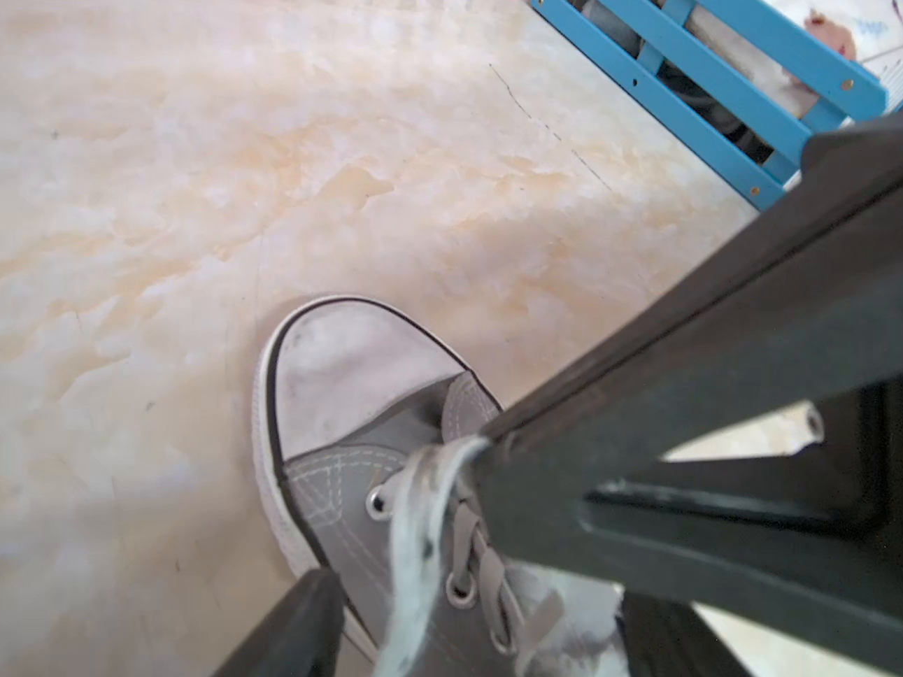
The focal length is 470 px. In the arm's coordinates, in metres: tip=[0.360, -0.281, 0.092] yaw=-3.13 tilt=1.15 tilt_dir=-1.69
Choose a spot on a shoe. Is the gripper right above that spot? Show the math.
Shoe: pixel (374, 407)
Going straight down, the gripper lands at: (478, 597)
Error right in the image ≈ -0.024 m
Error up in the image ≈ 0.057 m
Image right, in the arm's axes = (cos(yaw), sin(yaw)) = (cos(-3.13), sin(-3.13)) = (-1.000, -0.012)
Image up, in the arm's axes = (-sin(yaw), cos(yaw)) = (0.012, -1.000)
Move = error right * image right + error up * image up = -0.024 * (-1.000, -0.012) + 0.057 * (0.012, -1.000) = (0.025, -0.057) m
Goal = tip + move = (0.360, -0.281) + (0.025, -0.057) = (0.385, -0.338) m
Distance to move = sqrt(0.025^2 + (-0.057)^2) = 0.062 m
Lined up (within 0.02 m)? 0.062 >= 0.02, so no
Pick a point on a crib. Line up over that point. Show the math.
Crib: pixel (859, 92)
Going straight down, the gripper lands at: (478, 597)
Error right in the image ≈ 0.246 m
Error up in the image ≈ 0.273 m
Image right, in the arm's axes = (cos(yaw), sin(yaw)) = (cos(-3.13), sin(-3.13)) = (-1.000, -0.012)
Image up, in the arm's axes = (-sin(yaw), cos(yaw)) = (0.012, -1.000)
Move = error right * image right + error up * image up = 0.246 * (-1.000, -0.012) + 0.273 * (0.012, -1.000) = (-0.243, -0.276) m
Goal = tip + move = (0.360, -0.281) + (-0.243, -0.276) = (0.117, -0.557) m
Distance to move = sqrt((-0.243)^2 + (-0.276)^2) = 0.368 m
Lined up before moving (within 0.02 m)? 0.368 >= 0.02, so no
